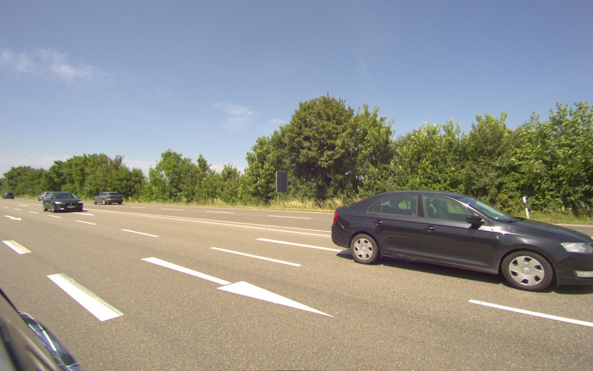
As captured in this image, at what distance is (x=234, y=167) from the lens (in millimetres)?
37814

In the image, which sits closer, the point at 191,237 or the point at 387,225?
the point at 387,225

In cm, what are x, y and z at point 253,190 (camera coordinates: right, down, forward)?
(-365, 60, 2951)

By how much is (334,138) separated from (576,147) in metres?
13.8

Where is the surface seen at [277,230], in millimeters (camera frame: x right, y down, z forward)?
(-530, 1650, 11417)

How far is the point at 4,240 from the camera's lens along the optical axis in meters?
9.88

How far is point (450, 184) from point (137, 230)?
17.4 meters

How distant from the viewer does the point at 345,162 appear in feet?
76.3

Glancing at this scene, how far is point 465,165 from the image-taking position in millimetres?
17563

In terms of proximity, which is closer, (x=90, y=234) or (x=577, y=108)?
(x=90, y=234)

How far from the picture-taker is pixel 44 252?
767 centimetres

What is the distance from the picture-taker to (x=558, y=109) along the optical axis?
637 inches

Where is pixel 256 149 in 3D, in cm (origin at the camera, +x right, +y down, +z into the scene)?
(-367, -344, 3160)

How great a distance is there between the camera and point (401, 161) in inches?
884

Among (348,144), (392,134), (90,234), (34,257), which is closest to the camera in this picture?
(34,257)

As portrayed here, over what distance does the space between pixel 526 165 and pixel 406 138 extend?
8.13m

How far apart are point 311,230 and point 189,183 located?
2839 cm

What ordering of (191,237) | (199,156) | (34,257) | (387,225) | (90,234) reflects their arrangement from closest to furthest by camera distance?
(387,225) → (34,257) → (191,237) → (90,234) → (199,156)

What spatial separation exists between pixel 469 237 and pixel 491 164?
1706cm

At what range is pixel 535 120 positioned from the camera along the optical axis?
18190 millimetres

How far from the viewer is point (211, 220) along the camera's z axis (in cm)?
1542

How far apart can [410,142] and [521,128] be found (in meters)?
6.21

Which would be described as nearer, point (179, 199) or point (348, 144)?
point (348, 144)
